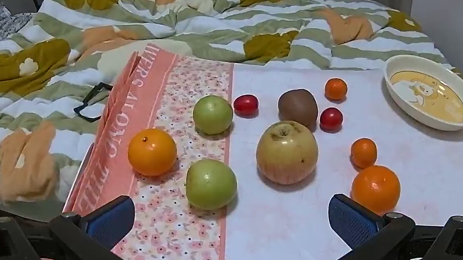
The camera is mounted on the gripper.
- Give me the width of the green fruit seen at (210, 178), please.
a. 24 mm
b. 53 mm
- b.
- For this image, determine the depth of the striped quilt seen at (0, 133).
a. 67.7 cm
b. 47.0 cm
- a.
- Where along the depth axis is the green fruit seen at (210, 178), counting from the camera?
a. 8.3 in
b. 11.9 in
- b.
